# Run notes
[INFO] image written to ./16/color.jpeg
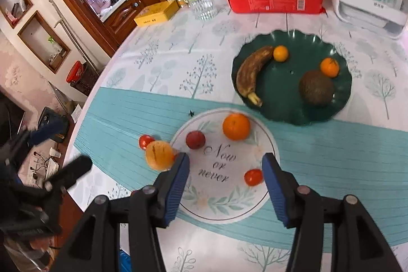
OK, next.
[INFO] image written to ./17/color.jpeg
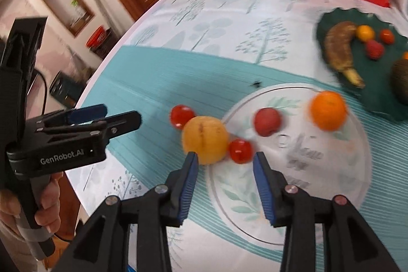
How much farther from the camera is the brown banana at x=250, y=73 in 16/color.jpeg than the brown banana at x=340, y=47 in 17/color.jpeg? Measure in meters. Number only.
0.125
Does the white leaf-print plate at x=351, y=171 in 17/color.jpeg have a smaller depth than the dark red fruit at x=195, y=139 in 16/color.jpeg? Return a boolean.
true
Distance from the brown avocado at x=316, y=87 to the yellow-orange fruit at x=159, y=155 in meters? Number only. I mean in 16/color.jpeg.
0.270
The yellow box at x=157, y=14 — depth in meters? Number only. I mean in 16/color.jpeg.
0.539
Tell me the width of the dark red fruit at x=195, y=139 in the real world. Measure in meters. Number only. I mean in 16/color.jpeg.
0.034
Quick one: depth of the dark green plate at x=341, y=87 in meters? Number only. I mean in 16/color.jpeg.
0.264
